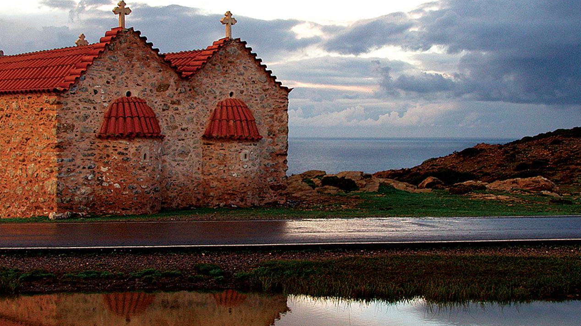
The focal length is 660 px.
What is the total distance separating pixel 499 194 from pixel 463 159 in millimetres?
29234

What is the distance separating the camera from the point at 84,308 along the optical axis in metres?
10.2

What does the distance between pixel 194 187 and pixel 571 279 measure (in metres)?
13.4

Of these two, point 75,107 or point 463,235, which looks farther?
point 75,107

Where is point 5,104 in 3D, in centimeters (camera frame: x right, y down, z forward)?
(-894, -184, 2029)

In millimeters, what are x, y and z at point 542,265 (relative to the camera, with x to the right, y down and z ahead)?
(4856, 1992, 12804)

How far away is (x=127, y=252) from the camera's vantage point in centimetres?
1341

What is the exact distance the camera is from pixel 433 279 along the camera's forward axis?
11776mm

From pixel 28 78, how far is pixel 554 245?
15.9 m

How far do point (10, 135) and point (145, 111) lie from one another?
425cm

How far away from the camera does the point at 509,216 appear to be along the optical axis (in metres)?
19.9

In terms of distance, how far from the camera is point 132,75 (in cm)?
2076

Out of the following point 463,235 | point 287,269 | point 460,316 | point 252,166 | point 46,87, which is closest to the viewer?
point 460,316

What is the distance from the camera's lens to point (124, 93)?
20.6 m

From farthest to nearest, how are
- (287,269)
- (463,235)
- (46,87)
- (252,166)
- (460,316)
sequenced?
(252,166), (46,87), (463,235), (287,269), (460,316)

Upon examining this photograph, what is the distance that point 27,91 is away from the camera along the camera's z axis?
19.6 meters

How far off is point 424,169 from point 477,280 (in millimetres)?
38219

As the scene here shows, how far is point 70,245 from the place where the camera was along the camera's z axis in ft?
45.3

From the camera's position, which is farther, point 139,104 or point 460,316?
point 139,104

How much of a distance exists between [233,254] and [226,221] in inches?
199

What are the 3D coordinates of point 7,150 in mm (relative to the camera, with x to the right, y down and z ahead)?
(-8891, -405, 20253)

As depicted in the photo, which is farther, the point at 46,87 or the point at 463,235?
the point at 46,87

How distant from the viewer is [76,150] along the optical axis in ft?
63.8
